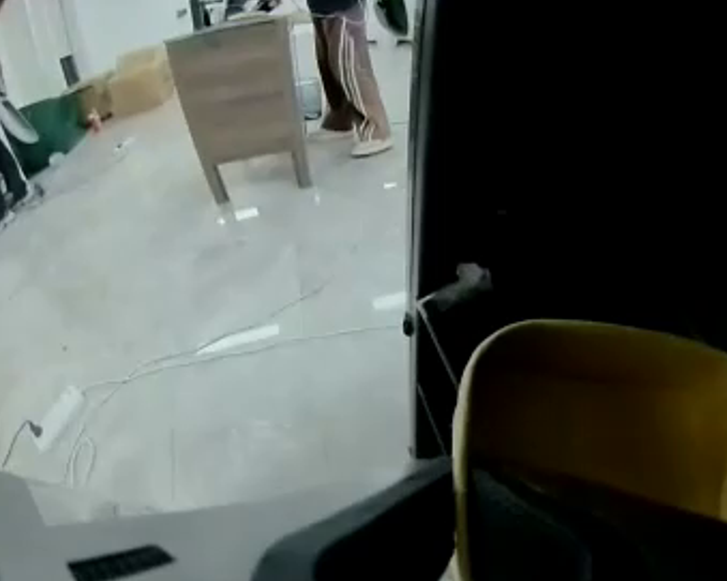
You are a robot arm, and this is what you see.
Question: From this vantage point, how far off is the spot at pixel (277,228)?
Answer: 48.4 inches

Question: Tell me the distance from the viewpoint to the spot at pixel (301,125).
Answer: 46.1 inches

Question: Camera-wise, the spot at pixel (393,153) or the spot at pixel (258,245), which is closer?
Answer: the spot at pixel (258,245)

